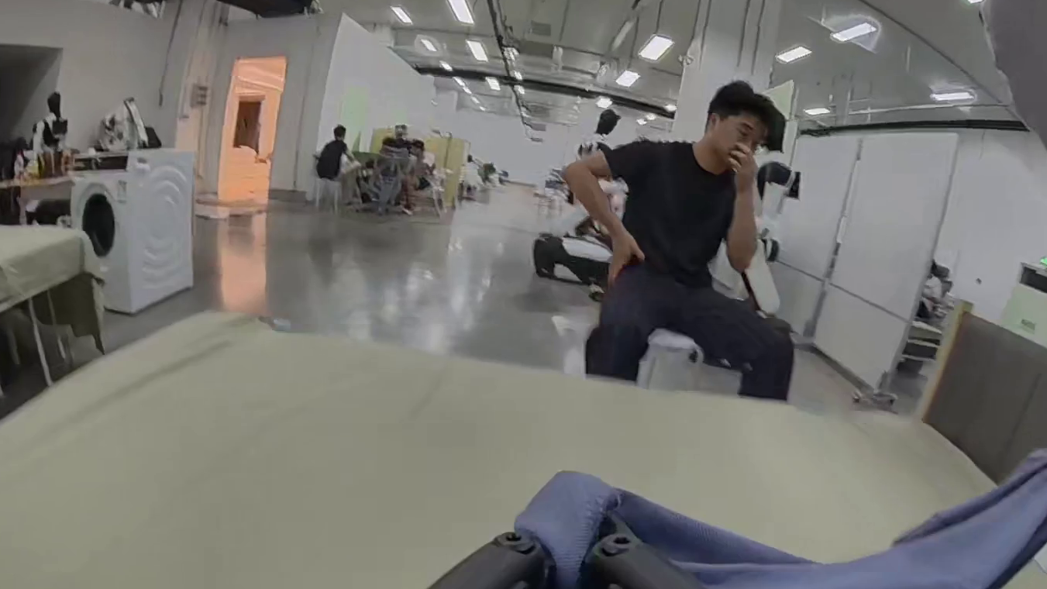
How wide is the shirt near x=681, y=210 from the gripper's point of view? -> around 0.35 metres
